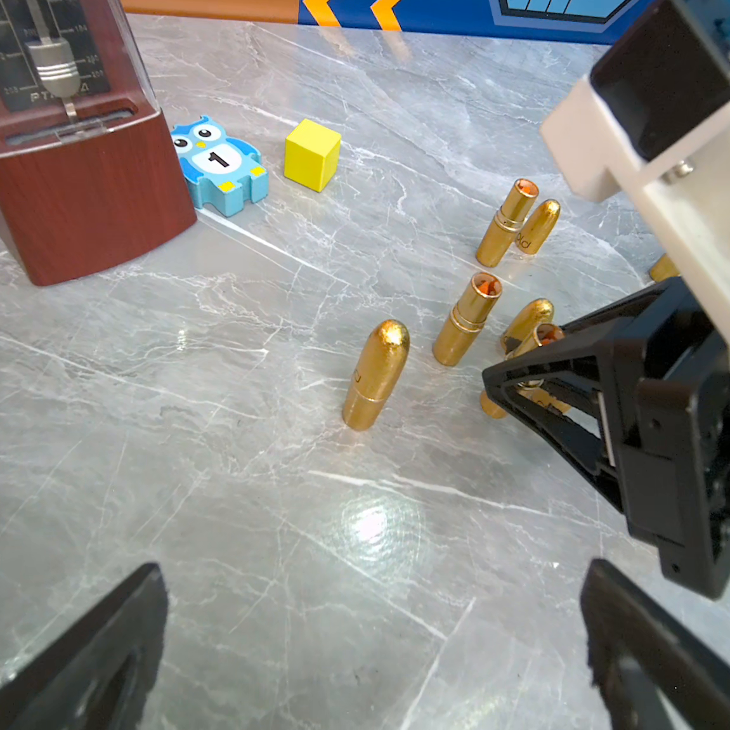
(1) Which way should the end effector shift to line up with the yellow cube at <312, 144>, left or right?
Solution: left
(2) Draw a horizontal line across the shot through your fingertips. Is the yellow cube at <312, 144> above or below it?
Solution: above
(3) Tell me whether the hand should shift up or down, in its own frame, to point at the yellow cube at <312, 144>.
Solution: up
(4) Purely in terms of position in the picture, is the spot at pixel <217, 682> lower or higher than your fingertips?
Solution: lower
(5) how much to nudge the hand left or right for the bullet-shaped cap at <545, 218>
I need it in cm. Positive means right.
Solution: 12.0
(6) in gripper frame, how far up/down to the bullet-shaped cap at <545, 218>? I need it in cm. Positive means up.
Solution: 2.3
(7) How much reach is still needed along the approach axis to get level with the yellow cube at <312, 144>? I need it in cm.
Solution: 25.2
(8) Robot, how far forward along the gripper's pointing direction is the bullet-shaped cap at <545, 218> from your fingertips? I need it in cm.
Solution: 24.7
